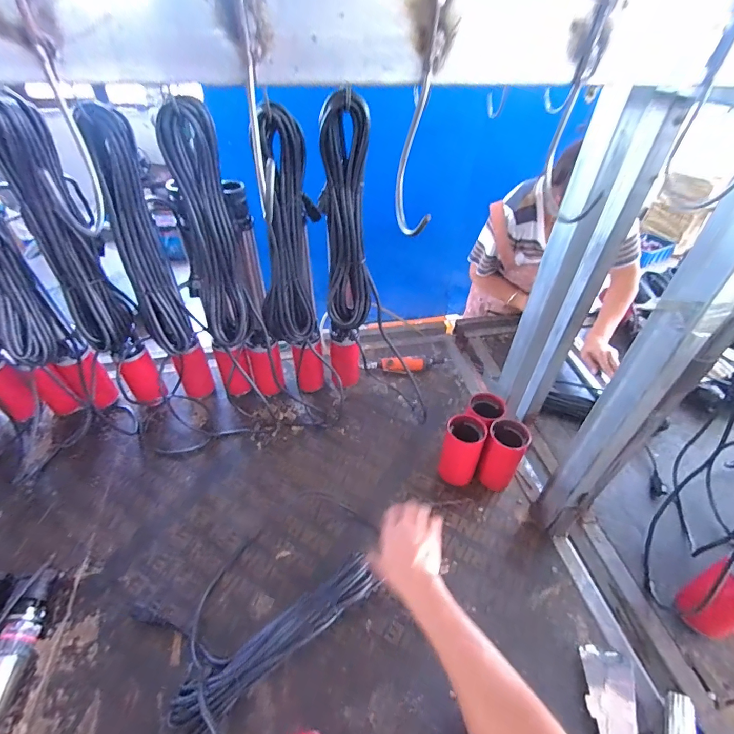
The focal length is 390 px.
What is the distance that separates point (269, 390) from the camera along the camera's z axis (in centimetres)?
104.5

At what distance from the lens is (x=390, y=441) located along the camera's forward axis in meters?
0.94

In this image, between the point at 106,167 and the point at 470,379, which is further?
the point at 470,379

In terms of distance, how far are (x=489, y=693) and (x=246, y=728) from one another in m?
0.40

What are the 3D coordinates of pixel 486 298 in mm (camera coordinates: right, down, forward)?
(432, -247, 1409)

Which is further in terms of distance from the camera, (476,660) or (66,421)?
(66,421)

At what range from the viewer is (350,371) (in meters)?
1.05

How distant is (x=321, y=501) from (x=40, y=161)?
71.5 centimetres

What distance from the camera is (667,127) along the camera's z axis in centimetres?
56.3

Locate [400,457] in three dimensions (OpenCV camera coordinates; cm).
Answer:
(7.7, 20.9, 89.7)

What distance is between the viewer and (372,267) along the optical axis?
7.479 feet

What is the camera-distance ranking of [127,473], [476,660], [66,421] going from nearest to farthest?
[476,660] < [127,473] < [66,421]

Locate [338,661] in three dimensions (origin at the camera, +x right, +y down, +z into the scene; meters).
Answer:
(-0.045, 0.468, 0.619)

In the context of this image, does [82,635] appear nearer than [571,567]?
Yes

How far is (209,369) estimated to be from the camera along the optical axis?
40.76 inches

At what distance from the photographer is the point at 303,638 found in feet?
2.02

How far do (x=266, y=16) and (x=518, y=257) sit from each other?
1.11 meters

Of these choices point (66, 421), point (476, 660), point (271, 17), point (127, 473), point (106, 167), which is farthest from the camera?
point (66, 421)

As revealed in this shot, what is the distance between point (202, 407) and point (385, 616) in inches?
25.69

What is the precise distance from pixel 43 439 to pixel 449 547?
963mm

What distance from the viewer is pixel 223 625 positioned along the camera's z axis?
2.125ft

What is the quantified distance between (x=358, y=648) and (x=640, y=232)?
1221 millimetres

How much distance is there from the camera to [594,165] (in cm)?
55.3
